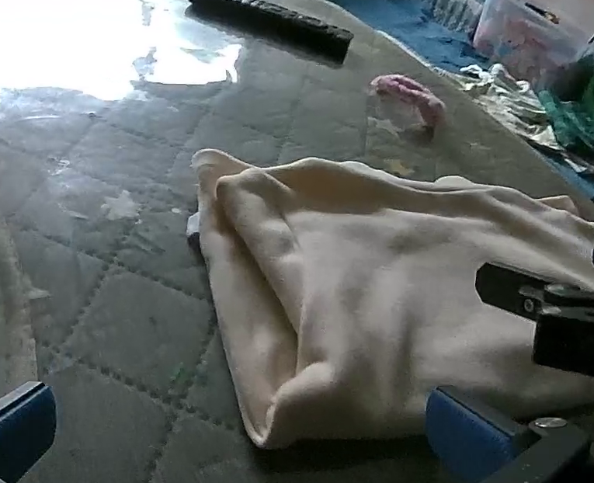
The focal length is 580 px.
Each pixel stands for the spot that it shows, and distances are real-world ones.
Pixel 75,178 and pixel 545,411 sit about 26.2 cm from each other.
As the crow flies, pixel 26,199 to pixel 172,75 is 18.2 cm.
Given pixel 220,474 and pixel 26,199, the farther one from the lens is pixel 26,199.
